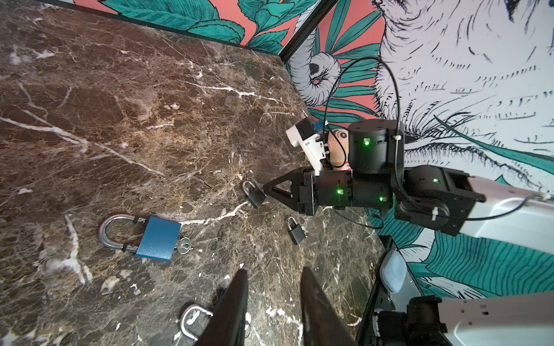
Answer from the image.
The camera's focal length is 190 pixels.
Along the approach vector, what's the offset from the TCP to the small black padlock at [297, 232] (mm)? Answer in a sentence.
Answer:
The forward offset of the small black padlock at [297, 232] from the gripper's fingertips along the tool axis is 236 mm.
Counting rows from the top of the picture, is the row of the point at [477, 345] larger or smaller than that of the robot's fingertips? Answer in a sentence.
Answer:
The row number is larger for the point at [477, 345].
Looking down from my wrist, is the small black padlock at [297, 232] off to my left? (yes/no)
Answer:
no
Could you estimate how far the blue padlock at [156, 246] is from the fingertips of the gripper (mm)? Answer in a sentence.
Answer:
Right now, the blue padlock at [156, 246] is 200 mm from the gripper tips.
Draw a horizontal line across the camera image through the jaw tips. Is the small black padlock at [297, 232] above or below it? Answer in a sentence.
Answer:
The small black padlock at [297, 232] appears above the jaw tips in the camera image.
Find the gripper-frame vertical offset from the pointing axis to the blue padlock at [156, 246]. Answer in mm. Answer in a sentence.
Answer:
The gripper's vertical error to the blue padlock at [156, 246], expressed in its own frame, is 98 mm down.
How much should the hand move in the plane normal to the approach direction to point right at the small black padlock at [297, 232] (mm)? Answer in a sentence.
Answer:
The in-plane displacement from the gripper axis to the small black padlock at [297, 232] amounts to 57 mm right and 202 mm down.
